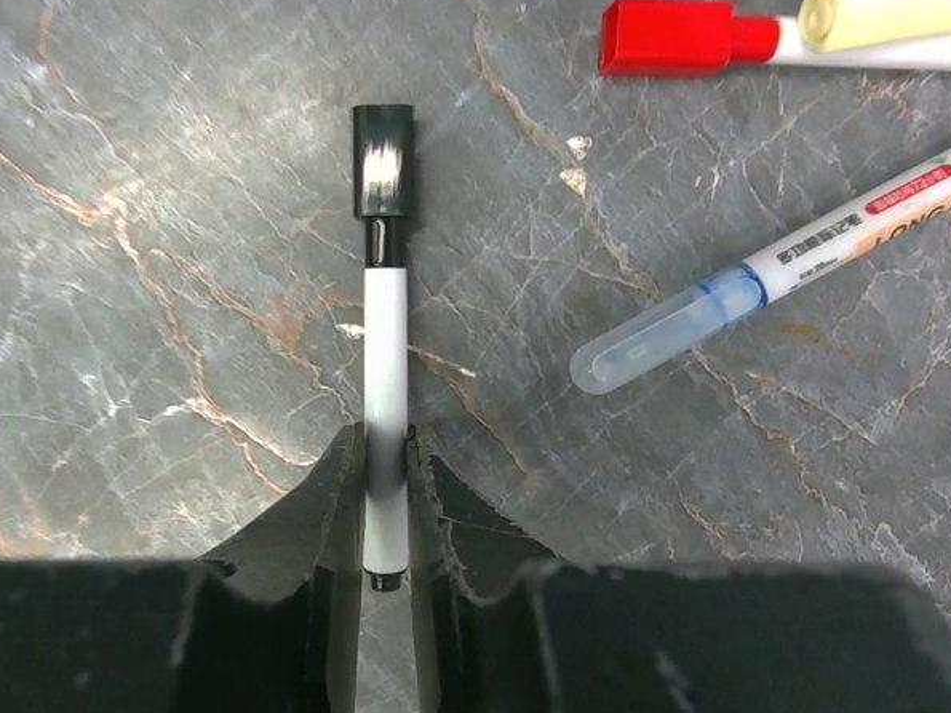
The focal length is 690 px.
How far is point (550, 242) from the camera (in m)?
0.156
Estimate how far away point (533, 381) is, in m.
0.161
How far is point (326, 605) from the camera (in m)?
0.067
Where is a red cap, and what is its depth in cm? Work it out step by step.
Position in the image: (672, 39)
Edges: (601, 37), (779, 37)
Size in the image = 779 - 601 = 178 px
Physical size: about 3.5 cm
Depth = focal length * physical size / size in the image = 690 * 3.5 / 178 = 13.6 cm
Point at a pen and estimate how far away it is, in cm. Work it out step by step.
Position in the image: (931, 191)
Edges: (816, 221), (840, 266)
Size in the image = sqrt((840 - 816)^2 + (266 - 221)^2) = 51 px
Physical size: about 1.1 cm
Depth = focal length * physical size / size in the image = 690 * 1.1 / 51 = 14.9 cm
